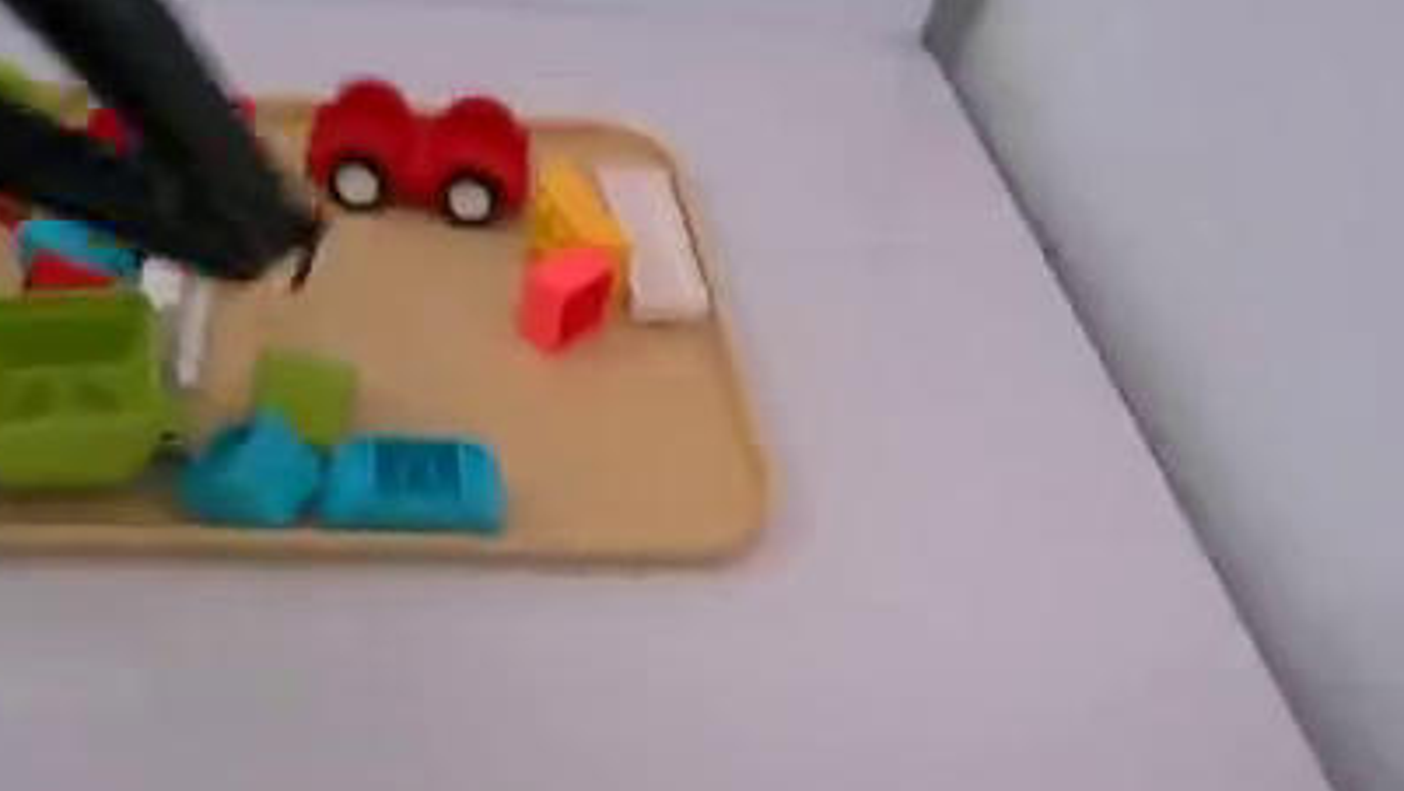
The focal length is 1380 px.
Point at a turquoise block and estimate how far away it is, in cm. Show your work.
Location: (414, 484)
Endpoints: (323, 484), (502, 484)
Size in the image = 502 - 323 = 179 px
Real size ≈ 6.0 cm
Distance from the camera = focal length × real size / size in the image = 1380 × 6.0 / 179 = 46.3 cm
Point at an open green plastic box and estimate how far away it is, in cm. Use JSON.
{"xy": [64, 393], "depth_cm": 46.9}
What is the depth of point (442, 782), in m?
0.42
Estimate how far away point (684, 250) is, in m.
0.59
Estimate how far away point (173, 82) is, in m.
0.14
